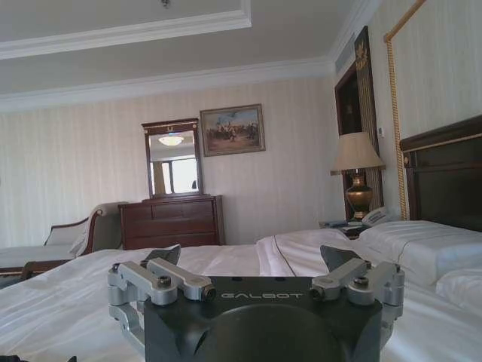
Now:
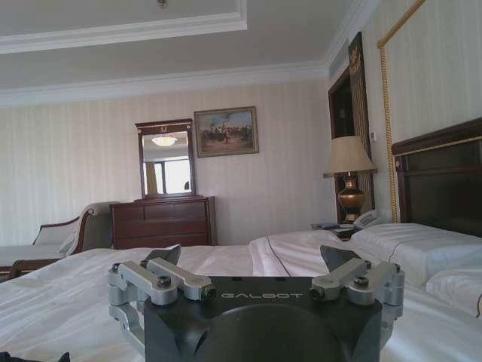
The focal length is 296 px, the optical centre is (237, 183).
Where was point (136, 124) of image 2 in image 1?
[143, 125]
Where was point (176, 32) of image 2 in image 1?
[180, 31]
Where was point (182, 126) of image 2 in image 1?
[188, 125]
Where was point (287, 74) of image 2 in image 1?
[292, 70]
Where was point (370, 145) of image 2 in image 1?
[378, 141]
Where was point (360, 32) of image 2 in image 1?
[366, 26]
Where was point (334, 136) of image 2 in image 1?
[341, 133]
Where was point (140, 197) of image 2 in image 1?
[148, 197]
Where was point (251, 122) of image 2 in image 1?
[257, 120]
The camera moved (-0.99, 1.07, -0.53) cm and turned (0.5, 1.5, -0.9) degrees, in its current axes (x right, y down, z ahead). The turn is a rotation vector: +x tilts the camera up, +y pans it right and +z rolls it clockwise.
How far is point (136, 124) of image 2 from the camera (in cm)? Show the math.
Match in image 1: (143, 125)
Lens distortion: small
Without the rotation = (143, 125) rotated by (-0.5, -1.5, 0.9) degrees = (135, 126)
Parallax in y = 126 - 124 = 2 px, too small to triangulate
Depth ≈ 370.3 cm
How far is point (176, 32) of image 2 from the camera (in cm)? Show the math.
Match in image 1: (180, 31)
Lens distortion: small
Without the rotation = (180, 31) rotated by (-0.5, -1.5, 0.9) degrees = (175, 33)
Parallax in x = 175 - 176 = -1 px, too small to triangulate
Depth ≈ 281.7 cm
